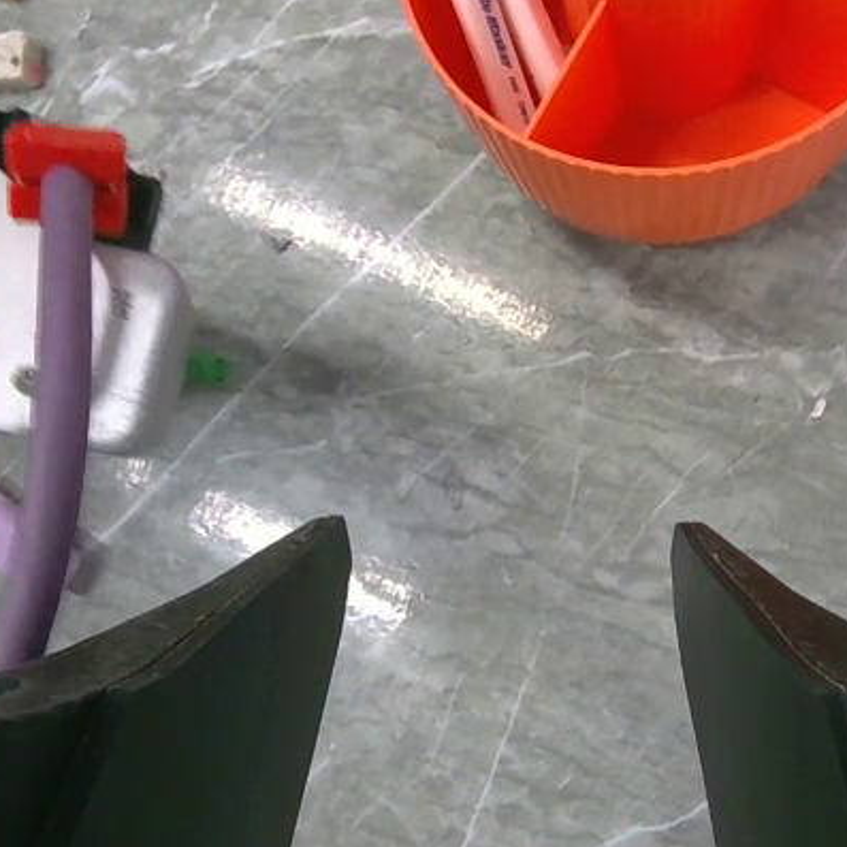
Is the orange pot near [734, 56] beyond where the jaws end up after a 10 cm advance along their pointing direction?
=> Yes.
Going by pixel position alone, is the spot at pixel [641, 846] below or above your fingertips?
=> Below.
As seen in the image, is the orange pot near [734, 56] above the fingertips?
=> Yes.
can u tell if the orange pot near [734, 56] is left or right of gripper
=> right
